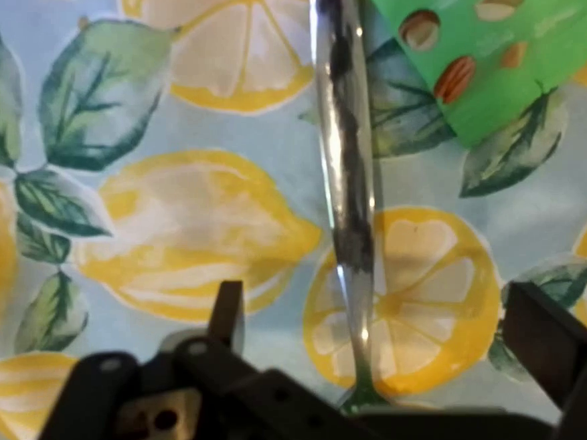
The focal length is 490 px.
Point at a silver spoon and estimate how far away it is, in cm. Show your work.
Pixel: (350, 146)
Opposite edges: (328, 204), (374, 200)
Size in pixels = sqrt((374 - 328)^2 + (204 - 200)^2) = 46 px
Real size ≈ 1.6 cm
Depth = focal length * real size / size in pixels = 490 * 1.6 / 46 = 17.0 cm
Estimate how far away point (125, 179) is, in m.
0.170
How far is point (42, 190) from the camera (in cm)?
17.4
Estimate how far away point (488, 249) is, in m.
0.173
